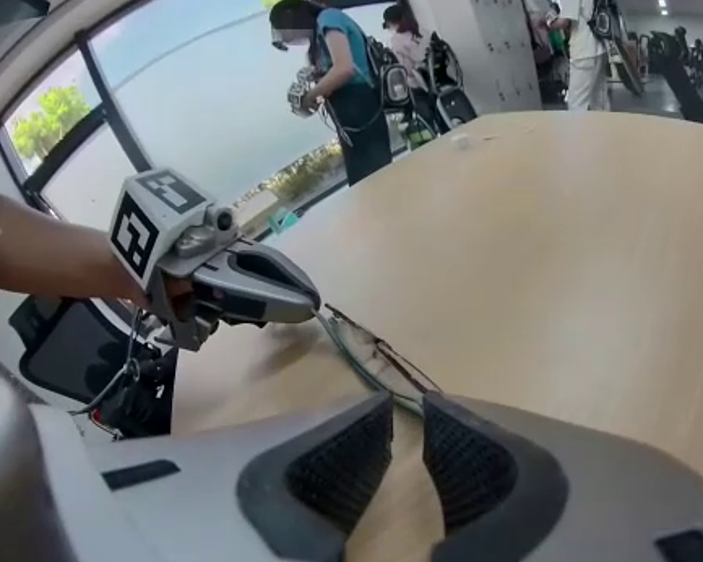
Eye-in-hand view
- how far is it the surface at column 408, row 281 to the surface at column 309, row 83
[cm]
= 113.1
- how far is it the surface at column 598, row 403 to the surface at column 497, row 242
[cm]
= 17.3
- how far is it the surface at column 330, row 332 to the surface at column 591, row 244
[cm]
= 26.3
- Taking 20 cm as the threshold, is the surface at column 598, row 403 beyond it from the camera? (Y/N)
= N
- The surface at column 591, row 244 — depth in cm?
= 15.4
